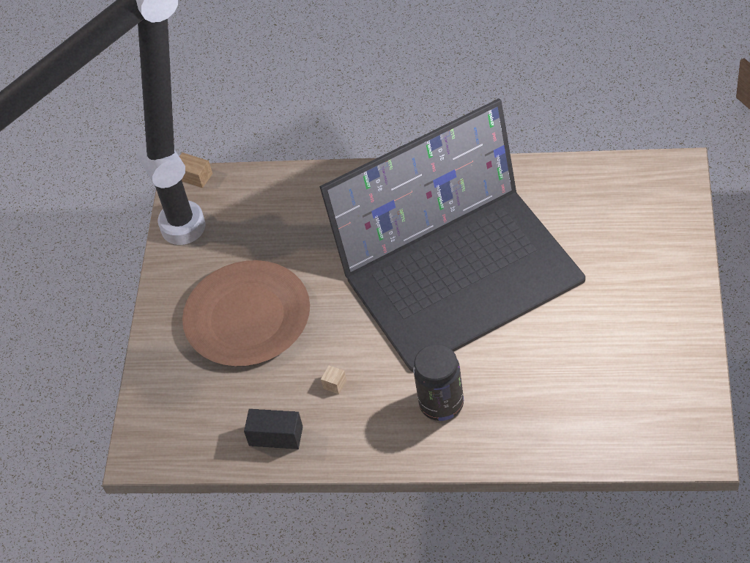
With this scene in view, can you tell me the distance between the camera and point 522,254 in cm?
261.2

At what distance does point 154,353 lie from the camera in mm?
2590

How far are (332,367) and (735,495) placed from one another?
101.6cm

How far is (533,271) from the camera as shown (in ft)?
8.494

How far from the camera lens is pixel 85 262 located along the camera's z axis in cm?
360.9

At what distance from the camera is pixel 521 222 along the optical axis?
265.5cm

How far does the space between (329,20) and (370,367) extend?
1.699 m

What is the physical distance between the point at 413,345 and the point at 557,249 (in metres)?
0.308

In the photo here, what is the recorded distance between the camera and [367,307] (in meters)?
2.586

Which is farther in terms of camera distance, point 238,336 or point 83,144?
point 83,144

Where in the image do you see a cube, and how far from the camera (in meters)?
(333, 380), 2.483 meters

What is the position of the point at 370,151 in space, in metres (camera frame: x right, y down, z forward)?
(-0.010, -0.317, 3.717)

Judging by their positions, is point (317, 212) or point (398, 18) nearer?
point (317, 212)

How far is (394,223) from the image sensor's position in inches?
102.42

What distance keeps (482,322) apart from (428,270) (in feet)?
0.471

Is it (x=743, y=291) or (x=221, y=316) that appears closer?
(x=221, y=316)

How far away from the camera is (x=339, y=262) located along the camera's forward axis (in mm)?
2662

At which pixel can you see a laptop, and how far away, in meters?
[445,237], 2.652 meters

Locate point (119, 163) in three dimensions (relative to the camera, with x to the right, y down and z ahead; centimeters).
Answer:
(-63.3, -29.2, 378.5)
